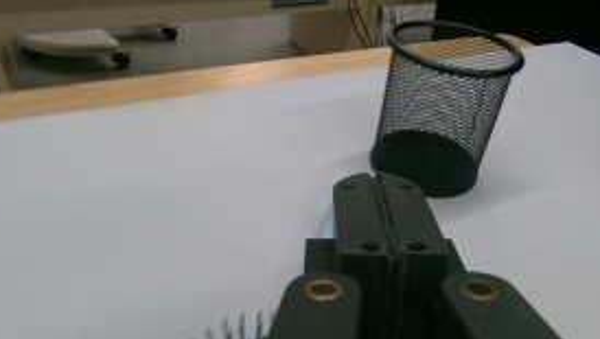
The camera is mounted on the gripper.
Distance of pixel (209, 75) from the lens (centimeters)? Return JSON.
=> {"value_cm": 51.5}
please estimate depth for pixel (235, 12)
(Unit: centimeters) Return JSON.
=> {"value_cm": 152.0}
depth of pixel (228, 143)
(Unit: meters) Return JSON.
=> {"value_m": 0.370}
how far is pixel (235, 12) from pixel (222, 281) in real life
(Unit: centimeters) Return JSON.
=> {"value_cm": 138.9}
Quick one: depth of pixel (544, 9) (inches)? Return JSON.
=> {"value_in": 48.3}
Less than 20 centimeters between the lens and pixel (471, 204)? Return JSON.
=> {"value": false}
